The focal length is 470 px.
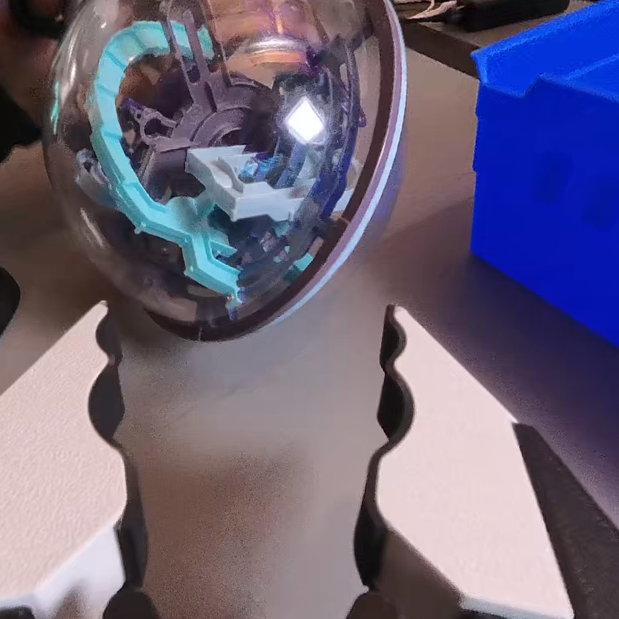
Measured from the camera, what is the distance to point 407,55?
20.09 inches

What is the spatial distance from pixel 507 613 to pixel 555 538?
0.050ft

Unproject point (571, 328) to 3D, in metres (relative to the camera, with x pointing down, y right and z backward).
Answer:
(0.010, 0.120, -0.238)

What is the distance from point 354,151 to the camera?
0.512 feet

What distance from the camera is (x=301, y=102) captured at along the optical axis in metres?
0.166

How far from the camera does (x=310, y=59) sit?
16.1 cm

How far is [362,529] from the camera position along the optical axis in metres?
0.078

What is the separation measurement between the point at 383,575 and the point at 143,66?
0.169 m

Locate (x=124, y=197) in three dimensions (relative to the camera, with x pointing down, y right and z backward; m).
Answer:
(-0.037, -0.063, -0.156)

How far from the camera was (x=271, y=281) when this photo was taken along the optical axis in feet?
0.515

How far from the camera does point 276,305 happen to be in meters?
0.160

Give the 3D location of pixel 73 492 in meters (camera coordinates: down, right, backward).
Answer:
(0.029, -0.037, -0.068)

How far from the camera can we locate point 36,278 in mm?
300

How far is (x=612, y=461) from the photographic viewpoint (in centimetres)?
18.9
